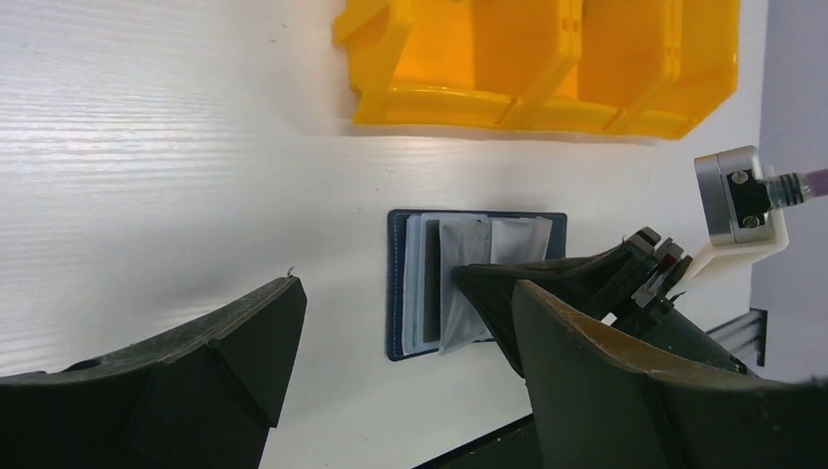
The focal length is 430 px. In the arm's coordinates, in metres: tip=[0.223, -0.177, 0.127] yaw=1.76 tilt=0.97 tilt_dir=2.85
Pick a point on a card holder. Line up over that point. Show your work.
Card holder: pixel (400, 349)
Going straight down, the gripper lands at: (299, 255)
Gap right in the picture ≈ 0.069 m
Gap up in the picture ≈ -0.069 m
Picture right, in the arm's axes = (cos(yaw), sin(yaw)) = (cos(1.76), sin(1.76)) = (-0.188, 0.982)
Picture up, in the arm's axes = (-sin(yaw), cos(yaw)) = (-0.982, -0.188)
Move = gap right · picture right + gap up · picture up = 0.069 · (-0.188, 0.982) + (-0.069) · (-0.982, -0.188) = (0.055, 0.081) m
Target = tip + move = (0.223, -0.177) + (0.055, 0.081) = (0.278, -0.096) m
Length of the move = √(0.055² + 0.081²) = 0.098 m
Lined up before moving (within 0.02 m)? 0.098 ≥ 0.02, so no
